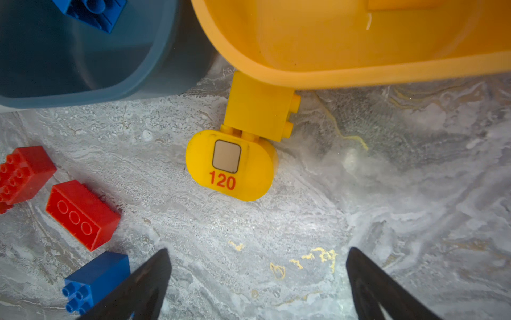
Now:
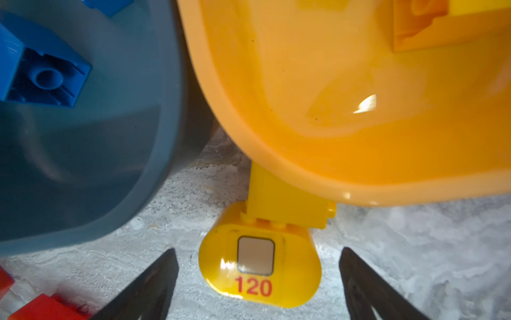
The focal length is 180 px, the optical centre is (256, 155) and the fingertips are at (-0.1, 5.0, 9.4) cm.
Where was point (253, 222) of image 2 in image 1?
[229, 131]
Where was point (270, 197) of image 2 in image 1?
[242, 111]
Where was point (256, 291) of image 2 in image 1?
[224, 184]
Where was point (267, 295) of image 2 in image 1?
[231, 189]
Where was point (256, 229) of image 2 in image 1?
[229, 136]
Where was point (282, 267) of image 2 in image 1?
[245, 168]
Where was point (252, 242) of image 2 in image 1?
[225, 145]
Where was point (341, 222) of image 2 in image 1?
[304, 157]
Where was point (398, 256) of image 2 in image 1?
[347, 193]
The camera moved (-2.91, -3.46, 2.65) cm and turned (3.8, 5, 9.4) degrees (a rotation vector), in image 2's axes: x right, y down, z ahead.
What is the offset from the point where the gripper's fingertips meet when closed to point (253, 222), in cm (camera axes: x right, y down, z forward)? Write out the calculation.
Same point in image 1: (229, 131)
Lens distortion: small, but non-square pixels can throw off triangulation
Estimated depth ≈ 9.7 cm
Right of the camera ≈ -0.2 cm
Down from the camera ≈ 3.4 cm
Offset = (right, down, depth) - fingertips = (-0.2, 3.4, 9.7) - (-0.1, 5.0, 9.4) = (-0.1, -1.6, 0.3) cm
Between the fingers? maybe
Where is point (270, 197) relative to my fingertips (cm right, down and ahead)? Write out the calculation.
Same point in image 1: (242, 111)
Lens distortion: small, but non-square pixels can throw off triangulation
Estimated depth ≈ 9.1 cm
Right of the camera = (x - centre x) · depth / focal length = (270 - 256) · 9.1 / 180 = 0.7 cm
Down from the camera = (y - centre y) · depth / focal length = (197 - 155) · 9.1 / 180 = 2.1 cm
Offset = (right, down, depth) - fingertips = (0.7, 2.1, 9.1) - (-0.1, 5.0, 9.4) = (0.8, -2.9, -0.3) cm
Between the fingers? no
